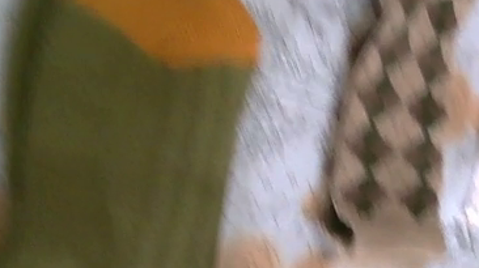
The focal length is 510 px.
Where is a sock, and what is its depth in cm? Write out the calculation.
Pixel: (134, 55)
Opposite edges: (9, 169), (217, 227)
Size in pixels = √((217 − 9)² + (227 − 169)²) = 216 px
Real size ≈ 8.3 cm
Depth = focal length × real size / size in pixels = 510 × 8.3 / 216 = 19.6 cm
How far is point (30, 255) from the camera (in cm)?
18.0
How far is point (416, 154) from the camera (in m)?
0.292
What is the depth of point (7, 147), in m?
0.176
